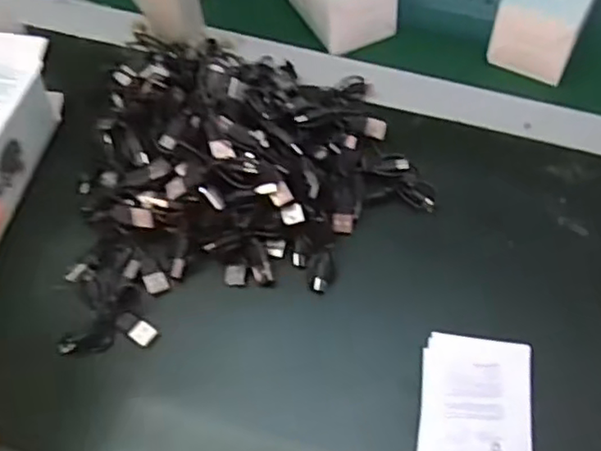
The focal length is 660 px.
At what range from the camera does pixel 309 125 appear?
1.533 feet

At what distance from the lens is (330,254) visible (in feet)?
1.40

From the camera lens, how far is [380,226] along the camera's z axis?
1.461ft

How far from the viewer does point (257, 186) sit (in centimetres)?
40.9

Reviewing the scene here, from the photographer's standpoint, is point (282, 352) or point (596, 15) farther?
point (596, 15)

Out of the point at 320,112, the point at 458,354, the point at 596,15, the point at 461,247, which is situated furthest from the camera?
the point at 596,15

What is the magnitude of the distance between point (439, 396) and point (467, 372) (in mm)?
22

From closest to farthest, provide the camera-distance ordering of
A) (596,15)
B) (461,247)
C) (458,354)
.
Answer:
(458,354)
(461,247)
(596,15)

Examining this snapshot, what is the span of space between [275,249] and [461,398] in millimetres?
157

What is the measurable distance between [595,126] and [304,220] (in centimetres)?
23.3

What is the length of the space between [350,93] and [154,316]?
214mm

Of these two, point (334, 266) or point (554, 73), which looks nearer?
point (334, 266)

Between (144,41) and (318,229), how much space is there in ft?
0.70

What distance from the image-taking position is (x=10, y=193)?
463 mm

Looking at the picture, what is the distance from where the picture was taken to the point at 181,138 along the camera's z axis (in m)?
0.42

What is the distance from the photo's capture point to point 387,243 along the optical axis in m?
0.44

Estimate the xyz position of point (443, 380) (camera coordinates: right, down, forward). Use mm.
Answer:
(83, 90, 374)

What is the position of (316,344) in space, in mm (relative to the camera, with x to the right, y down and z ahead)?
(10, 74, 409)

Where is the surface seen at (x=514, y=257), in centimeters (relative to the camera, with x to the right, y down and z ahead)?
(14.0, 2.1, 41.6)

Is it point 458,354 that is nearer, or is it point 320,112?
point 458,354

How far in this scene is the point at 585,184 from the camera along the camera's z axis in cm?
43.8

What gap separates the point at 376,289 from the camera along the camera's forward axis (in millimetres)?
415

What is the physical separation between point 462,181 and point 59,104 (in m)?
0.30
